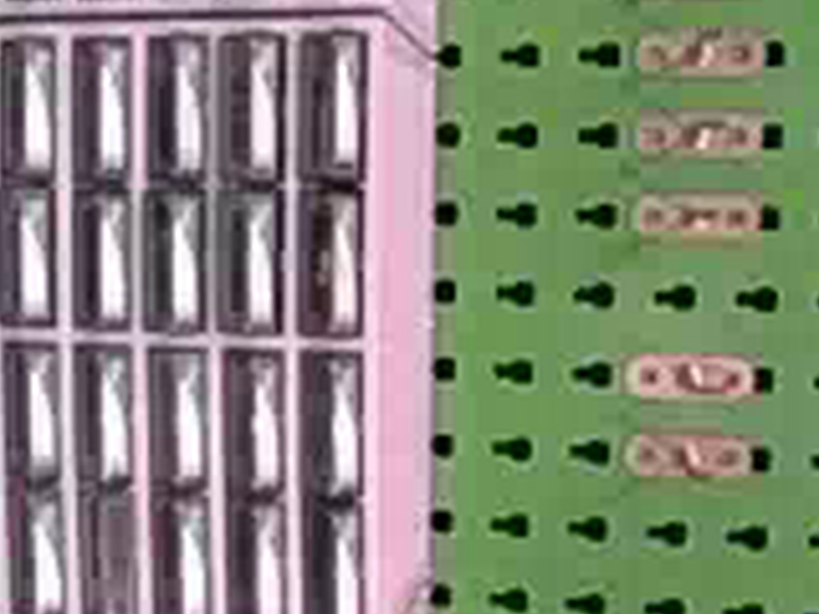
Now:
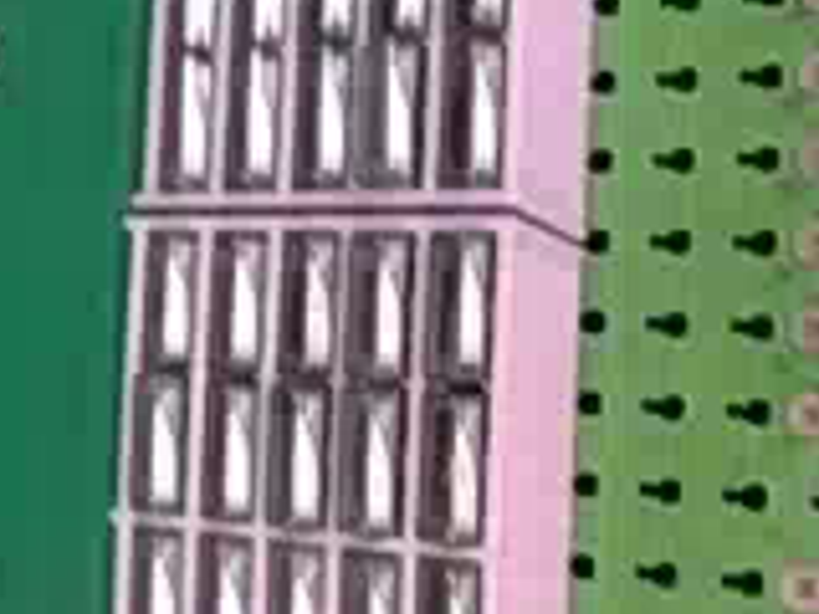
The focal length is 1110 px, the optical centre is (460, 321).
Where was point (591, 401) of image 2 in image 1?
[447, 212]
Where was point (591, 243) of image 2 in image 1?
[444, 57]
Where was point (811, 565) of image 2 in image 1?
[653, 354]
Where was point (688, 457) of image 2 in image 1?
[541, 260]
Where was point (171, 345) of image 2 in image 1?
[33, 156]
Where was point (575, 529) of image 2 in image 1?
[436, 334]
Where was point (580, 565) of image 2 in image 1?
[442, 367]
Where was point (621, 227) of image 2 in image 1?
[473, 42]
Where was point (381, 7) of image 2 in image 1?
out of view
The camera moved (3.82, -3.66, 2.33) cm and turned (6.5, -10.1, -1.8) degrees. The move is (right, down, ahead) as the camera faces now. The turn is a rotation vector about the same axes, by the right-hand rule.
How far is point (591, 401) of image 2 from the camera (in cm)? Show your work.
Match in image 1: (447, 212)
Lens distortion: small
Without the rotation = (447, 212) rotated by (-6.5, 10.1, 1.8) degrees = (646, 341)
Disparity in y = 341 - 401 = -60 px
Pixels from centre = 341 - 321 = 20 px
Depth = (focal length · move down - pixels from centre · move ahead) / disparity = (1110 · (-3.66) - 20 · 2.33) / (-60) = (-4062.6 - 46.6) / (-60) = -4109.2 / (-60) = 68.5 cm
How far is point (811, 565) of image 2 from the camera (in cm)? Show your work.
Match in image 1: (653, 354)
Lens distortion: small
Without the rotation = (653, 354) rotated by (-6.5, 10.1, 1.8) degrees = (863, 496)
Disparity in y = 496 - 565 = -69 px
Pixels from centre = 496 - 321 = 175 px
Depth = (focal length · move down - pixels from centre · move ahead) / disparity = (1110 · (-3.66) - 175 · 2.33) / (-69) = (-4062.6 - 407.75) / (-69) = -4470.35 / (-69) = 64.8 cm
